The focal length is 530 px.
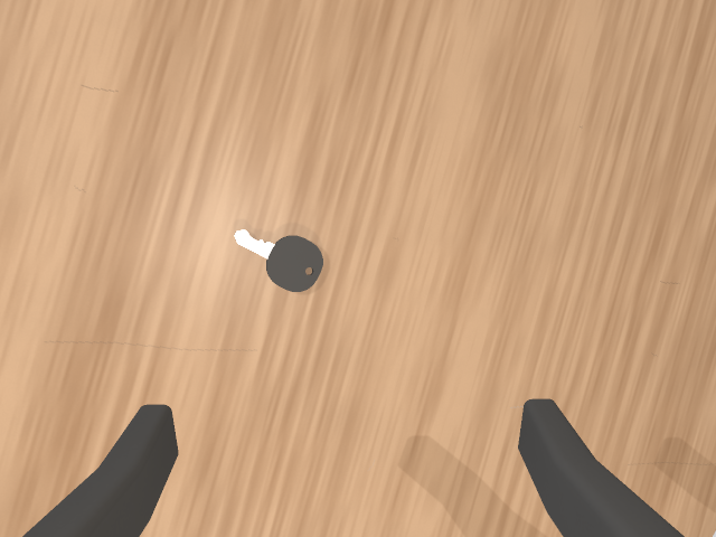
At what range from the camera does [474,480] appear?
29.5 cm

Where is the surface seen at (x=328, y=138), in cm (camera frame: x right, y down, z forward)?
(-1.5, -6.4, 25.9)

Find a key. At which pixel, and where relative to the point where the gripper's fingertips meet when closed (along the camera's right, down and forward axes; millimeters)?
(286, 260), offset (-32, -54, 90)

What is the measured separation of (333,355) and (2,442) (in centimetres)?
15.2

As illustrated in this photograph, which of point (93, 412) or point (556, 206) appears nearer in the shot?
point (93, 412)

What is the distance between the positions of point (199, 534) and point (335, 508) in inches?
2.67

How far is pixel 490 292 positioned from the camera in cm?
28.9

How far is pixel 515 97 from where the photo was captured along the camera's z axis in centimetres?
28.4

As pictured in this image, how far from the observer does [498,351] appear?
0.293 metres

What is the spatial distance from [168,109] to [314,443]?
177 millimetres

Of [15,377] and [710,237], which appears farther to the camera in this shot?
[710,237]

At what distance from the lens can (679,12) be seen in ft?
1.011

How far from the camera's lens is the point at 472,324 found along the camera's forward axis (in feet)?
0.942

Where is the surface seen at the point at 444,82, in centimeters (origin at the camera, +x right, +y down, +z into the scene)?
(4.5, -9.7, 27.3)

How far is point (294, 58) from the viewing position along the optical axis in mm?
252

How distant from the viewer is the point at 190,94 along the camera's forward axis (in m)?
0.241

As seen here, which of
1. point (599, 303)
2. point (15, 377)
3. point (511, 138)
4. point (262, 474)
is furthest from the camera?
point (599, 303)

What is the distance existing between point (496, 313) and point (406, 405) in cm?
7.0
